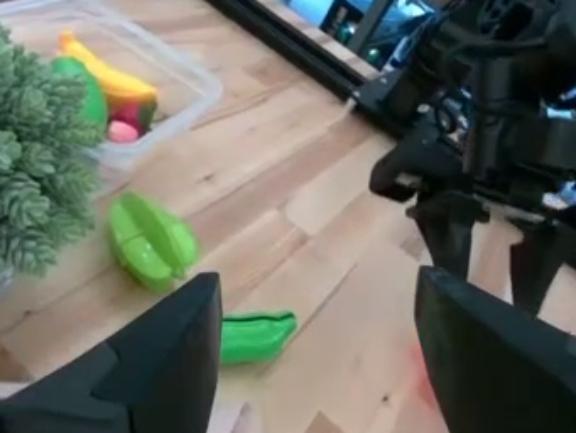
Q: What is the distance between the camera and point 367,2? (in cm) Return JSON.
A: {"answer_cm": 263.2}
Q: Please tell me the depth of point 0,371 as seen from the camera. (in cm) Return JSON.
A: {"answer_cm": 28.3}
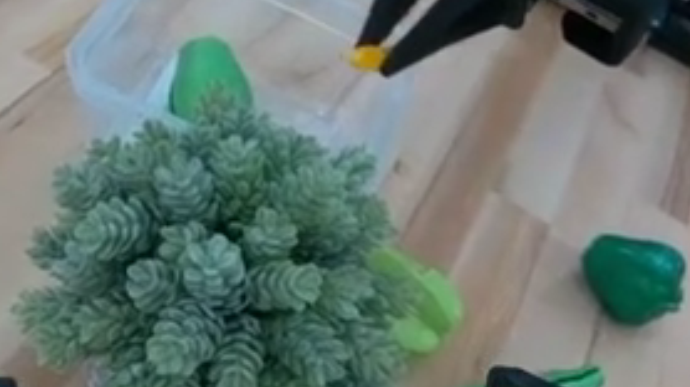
Q: What is the distance between the camera and point 554,85? (in cm) Return JSON.
A: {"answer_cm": 67.6}
Q: Please tell me the depth of point 93,105 as seen from the camera. (in cm) Return JSON.
A: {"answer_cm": 37.9}
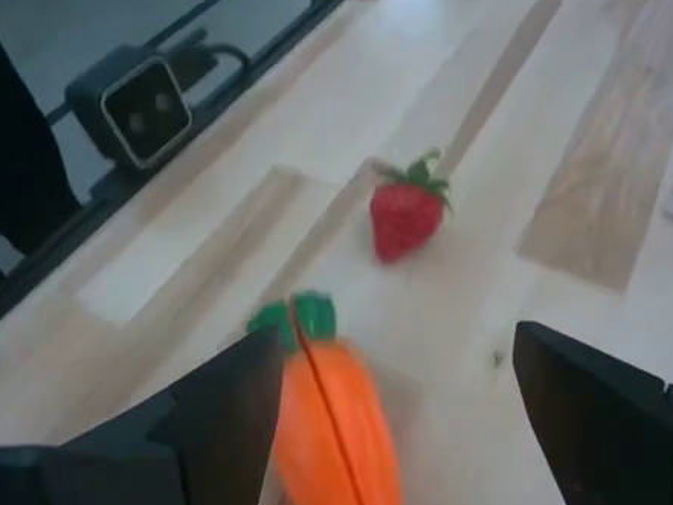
Q: What is the distance between the camera and point 197,241? (in cm) Return JSON.
A: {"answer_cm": 24.0}
Q: Please tell me the depth of point 658,369 as seen from the camera. (in cm) Return JSON.
A: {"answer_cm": 17.6}
